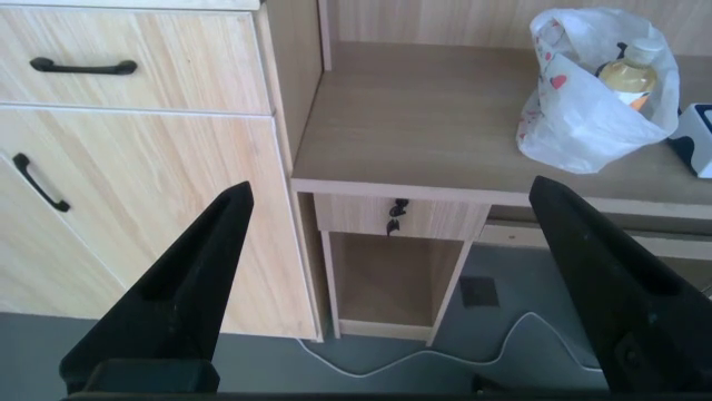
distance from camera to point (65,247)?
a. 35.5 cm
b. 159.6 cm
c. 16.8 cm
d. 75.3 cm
d
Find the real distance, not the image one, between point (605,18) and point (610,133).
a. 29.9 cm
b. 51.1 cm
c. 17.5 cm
a
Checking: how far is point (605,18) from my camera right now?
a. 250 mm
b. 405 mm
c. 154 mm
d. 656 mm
d
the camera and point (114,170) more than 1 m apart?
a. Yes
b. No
b
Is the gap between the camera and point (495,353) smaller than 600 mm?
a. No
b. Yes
a
